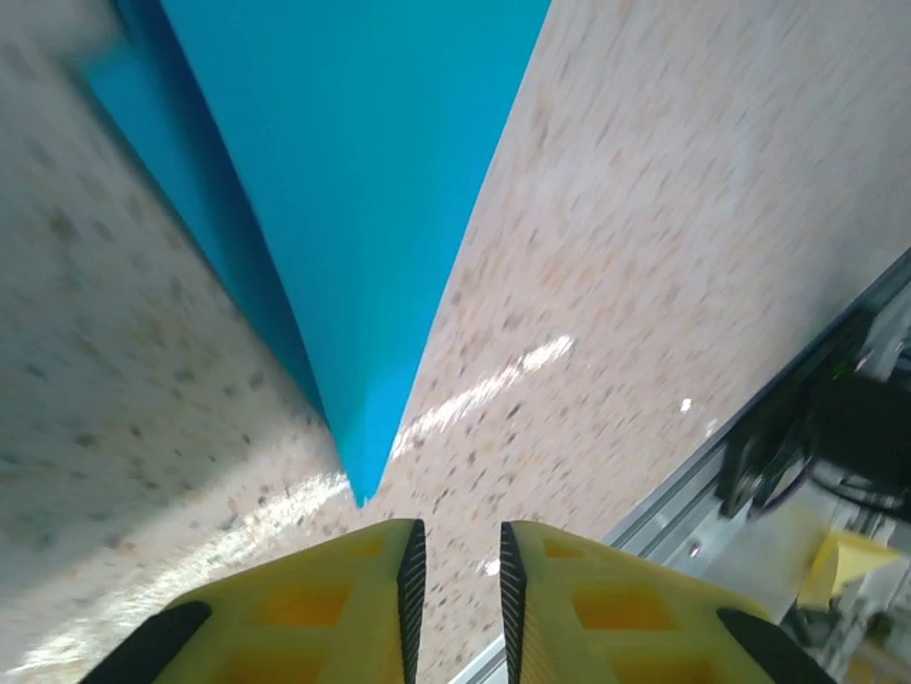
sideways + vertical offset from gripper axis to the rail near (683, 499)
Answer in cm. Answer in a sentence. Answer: The alignment correction needed for the rail near (683, 499) in the gripper frame is 11.4cm to the right and 13.0cm down.
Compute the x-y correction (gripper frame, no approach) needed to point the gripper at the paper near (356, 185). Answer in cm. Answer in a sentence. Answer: Move the gripper 1.9cm to the left and 5.3cm up.
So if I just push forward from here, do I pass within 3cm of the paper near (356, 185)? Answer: no
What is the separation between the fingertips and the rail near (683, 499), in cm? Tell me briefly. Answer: Close to 23.1cm.
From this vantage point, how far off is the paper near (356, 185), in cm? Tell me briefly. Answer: 9.8cm.
